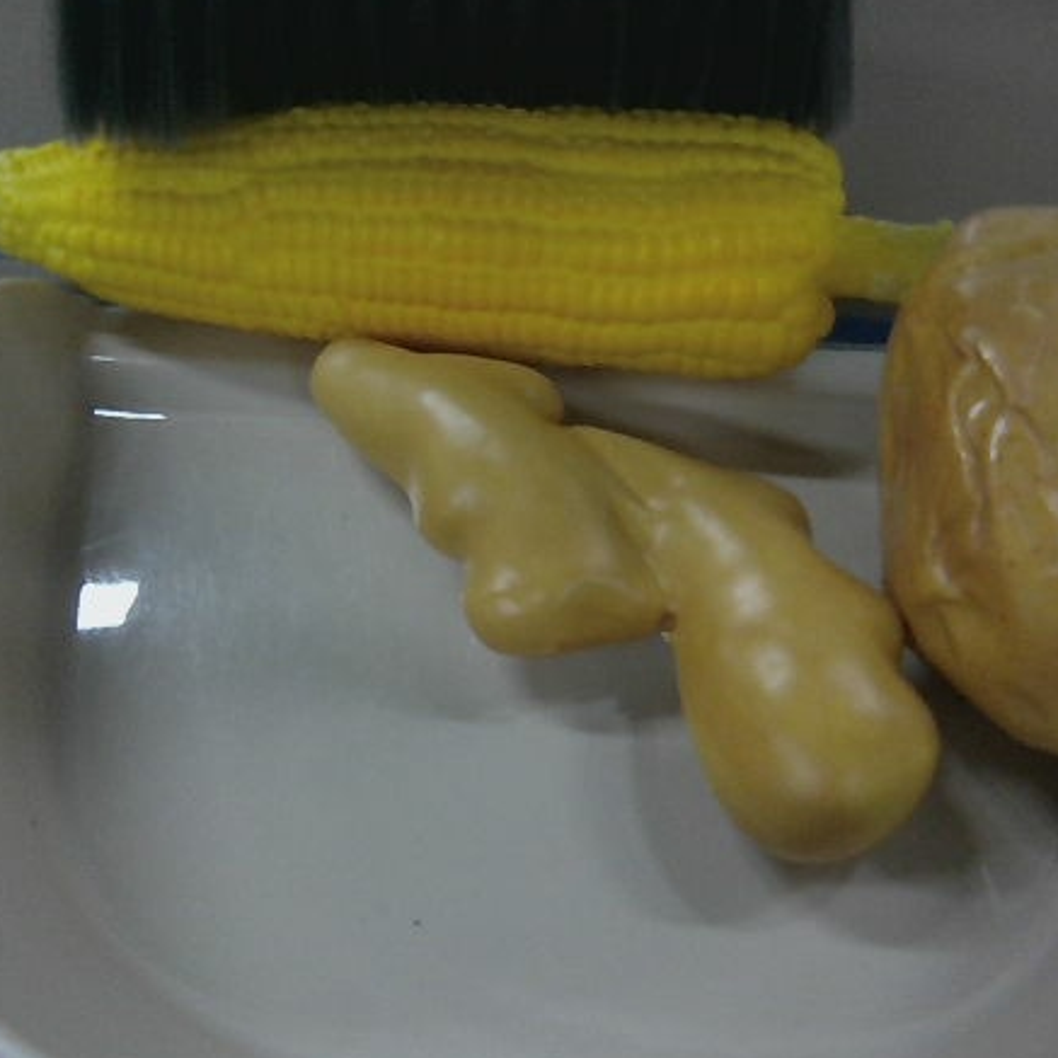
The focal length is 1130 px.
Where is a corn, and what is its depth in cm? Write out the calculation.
Pixel: (560, 236)
Edge pixels: (428, 346), (450, 107)
Apparent span = sqrt((450 - 428)^2 + (346 - 107)^2) = 240 px
Actual span ≈ 4.2 cm
Distance = focal length * actual span / apparent span = 1130 * 4.2 / 240 = 19.8 cm
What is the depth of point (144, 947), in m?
0.184
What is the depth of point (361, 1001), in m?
0.181
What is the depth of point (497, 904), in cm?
18.9
